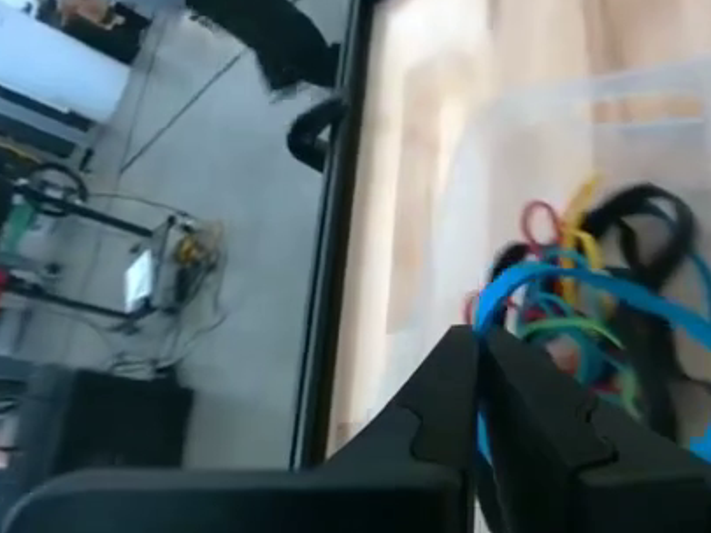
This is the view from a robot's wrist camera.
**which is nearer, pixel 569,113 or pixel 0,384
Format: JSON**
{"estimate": "pixel 569,113"}

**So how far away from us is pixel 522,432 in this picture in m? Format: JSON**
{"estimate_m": 0.07}

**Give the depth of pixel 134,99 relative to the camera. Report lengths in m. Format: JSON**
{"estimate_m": 5.55}

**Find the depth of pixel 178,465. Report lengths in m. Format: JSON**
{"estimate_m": 2.58}

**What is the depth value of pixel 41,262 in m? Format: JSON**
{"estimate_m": 4.60}

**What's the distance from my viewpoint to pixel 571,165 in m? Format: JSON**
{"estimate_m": 0.30}

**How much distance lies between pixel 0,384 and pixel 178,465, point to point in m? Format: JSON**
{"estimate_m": 1.00}

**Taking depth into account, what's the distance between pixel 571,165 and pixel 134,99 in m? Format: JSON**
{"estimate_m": 5.88}

